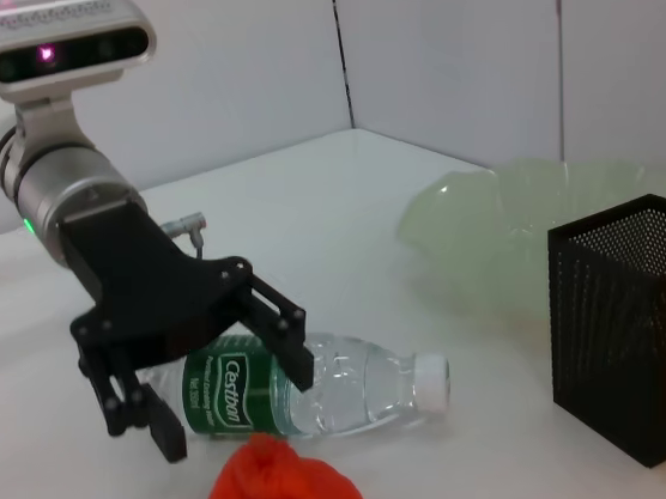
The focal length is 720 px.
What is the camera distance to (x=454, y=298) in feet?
1.82

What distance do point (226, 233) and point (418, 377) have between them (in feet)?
1.30

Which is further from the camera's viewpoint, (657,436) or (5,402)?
(5,402)

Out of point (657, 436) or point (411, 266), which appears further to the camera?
point (411, 266)

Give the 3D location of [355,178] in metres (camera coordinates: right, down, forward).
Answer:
(0.026, -0.083, 0.848)

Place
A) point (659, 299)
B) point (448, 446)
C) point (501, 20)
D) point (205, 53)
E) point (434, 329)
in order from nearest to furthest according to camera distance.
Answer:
1. point (659, 299)
2. point (448, 446)
3. point (434, 329)
4. point (501, 20)
5. point (205, 53)

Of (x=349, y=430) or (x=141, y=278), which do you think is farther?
(x=349, y=430)

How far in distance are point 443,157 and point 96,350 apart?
624 millimetres

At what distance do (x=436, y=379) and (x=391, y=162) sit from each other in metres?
0.52

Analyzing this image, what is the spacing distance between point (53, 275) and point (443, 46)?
1.566 feet

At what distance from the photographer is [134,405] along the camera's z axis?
0.30 meters

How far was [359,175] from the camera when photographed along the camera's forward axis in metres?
0.86

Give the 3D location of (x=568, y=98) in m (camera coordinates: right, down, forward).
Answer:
(0.215, -0.138, 0.668)

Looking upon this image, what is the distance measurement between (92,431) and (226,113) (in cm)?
57.3

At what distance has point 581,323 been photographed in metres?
0.38

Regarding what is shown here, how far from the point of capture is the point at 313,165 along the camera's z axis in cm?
92.2

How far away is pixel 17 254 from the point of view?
31.34 inches

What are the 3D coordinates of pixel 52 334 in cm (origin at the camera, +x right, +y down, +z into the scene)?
(-23.6, 7.2, 61.3)

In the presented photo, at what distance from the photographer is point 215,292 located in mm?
328

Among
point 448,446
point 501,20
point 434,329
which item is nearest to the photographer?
point 448,446

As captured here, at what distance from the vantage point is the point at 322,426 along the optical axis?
0.41 metres

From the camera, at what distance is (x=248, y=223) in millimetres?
773

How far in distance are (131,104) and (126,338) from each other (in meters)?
0.66
